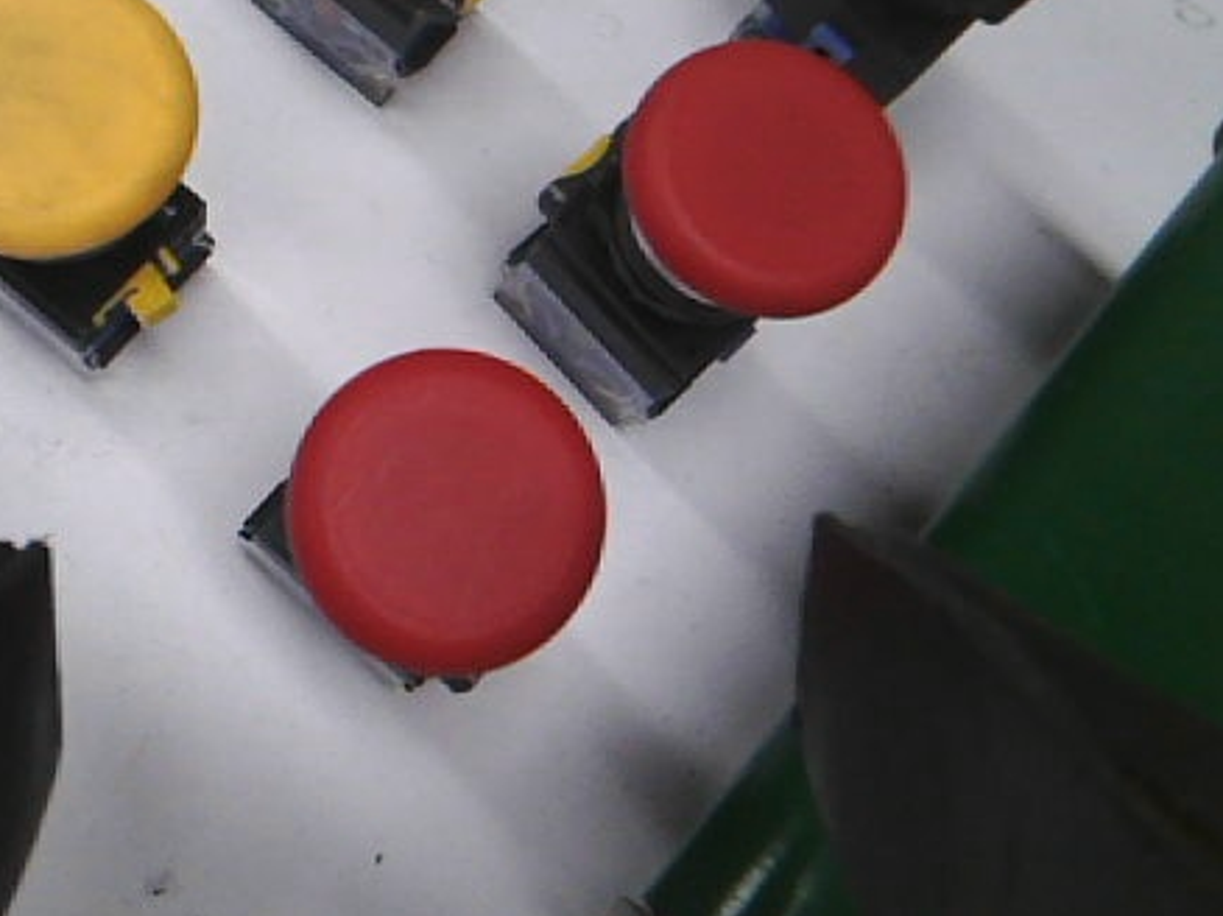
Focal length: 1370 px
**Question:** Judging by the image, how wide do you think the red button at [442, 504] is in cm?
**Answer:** The red button at [442, 504] is roughly 3.8 centimeters across.

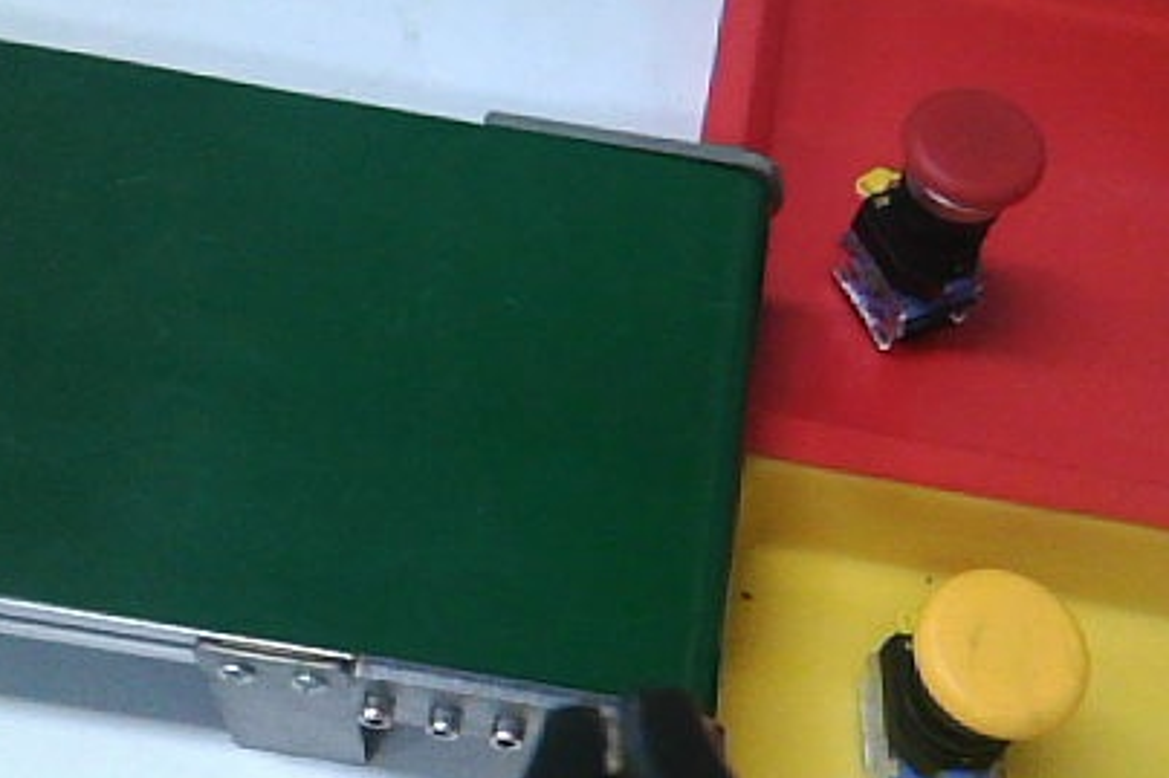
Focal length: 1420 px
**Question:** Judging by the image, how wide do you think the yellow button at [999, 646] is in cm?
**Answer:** The yellow button at [999, 646] is roughly 3.7 centimeters across.

